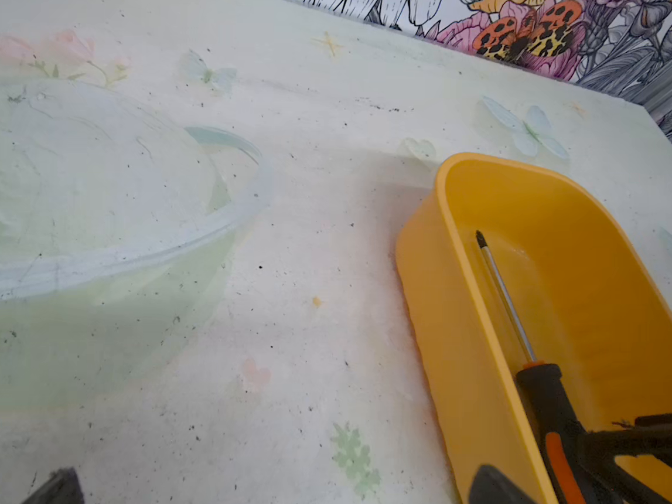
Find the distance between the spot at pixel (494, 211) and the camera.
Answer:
319 mm, roughly.
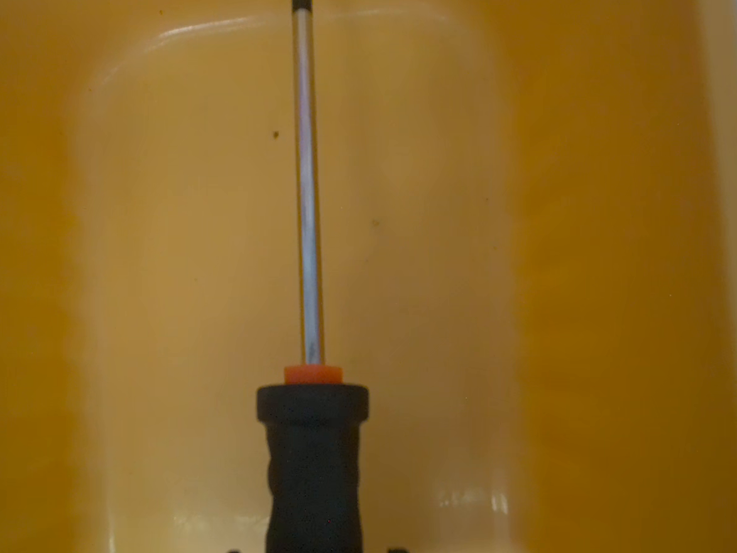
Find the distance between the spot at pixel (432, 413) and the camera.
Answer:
129 mm, roughly.
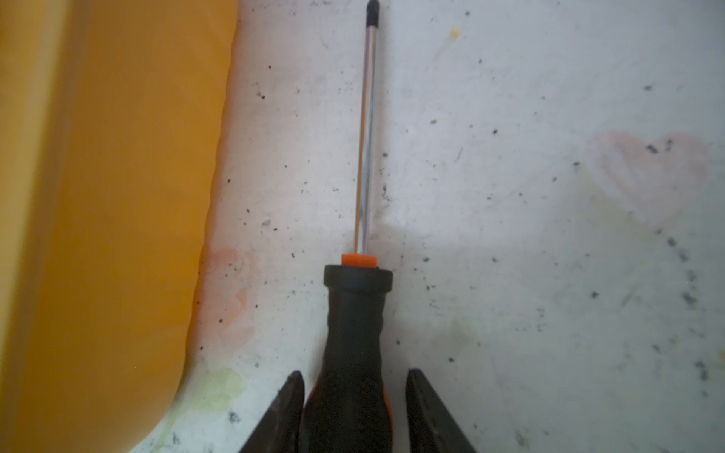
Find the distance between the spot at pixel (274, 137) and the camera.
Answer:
115 mm, roughly.
